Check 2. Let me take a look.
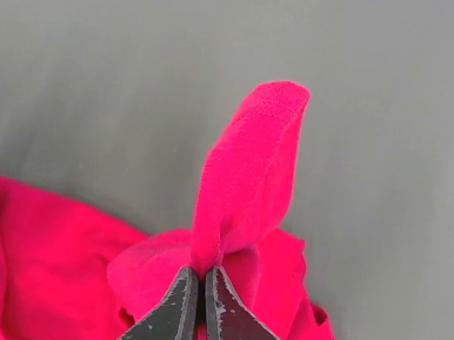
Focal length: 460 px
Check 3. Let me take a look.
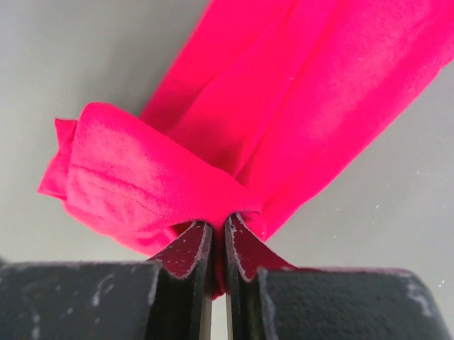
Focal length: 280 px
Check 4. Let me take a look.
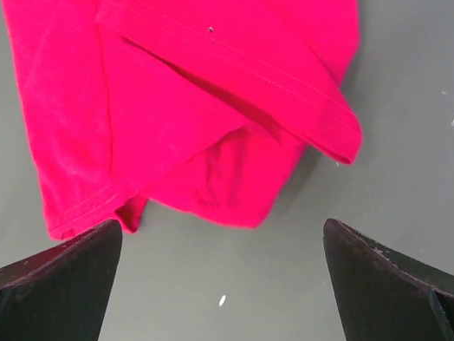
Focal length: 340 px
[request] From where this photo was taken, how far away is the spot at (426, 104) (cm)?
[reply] around 19.3 centimetres
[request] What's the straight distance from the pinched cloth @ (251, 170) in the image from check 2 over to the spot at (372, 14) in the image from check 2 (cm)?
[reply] around 31.1 centimetres
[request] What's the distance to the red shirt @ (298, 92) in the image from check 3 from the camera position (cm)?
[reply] around 19.8 centimetres
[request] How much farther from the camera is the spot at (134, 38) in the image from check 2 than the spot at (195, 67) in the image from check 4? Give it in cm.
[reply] 21.2 centimetres
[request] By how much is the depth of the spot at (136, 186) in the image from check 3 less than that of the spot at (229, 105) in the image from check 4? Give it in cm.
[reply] 4.6 centimetres
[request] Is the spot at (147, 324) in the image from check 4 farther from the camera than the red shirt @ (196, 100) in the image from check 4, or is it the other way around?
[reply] the spot at (147, 324) in the image from check 4
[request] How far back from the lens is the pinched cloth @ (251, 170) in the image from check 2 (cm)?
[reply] around 15.3 centimetres
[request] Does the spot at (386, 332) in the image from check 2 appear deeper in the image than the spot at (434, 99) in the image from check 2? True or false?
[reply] false
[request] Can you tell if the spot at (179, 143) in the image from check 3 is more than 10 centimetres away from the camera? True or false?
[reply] true
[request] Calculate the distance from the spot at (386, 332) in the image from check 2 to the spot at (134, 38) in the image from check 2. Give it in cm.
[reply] around 31.2 centimetres
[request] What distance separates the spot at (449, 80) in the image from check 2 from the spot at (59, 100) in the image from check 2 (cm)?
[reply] around 32.5 centimetres
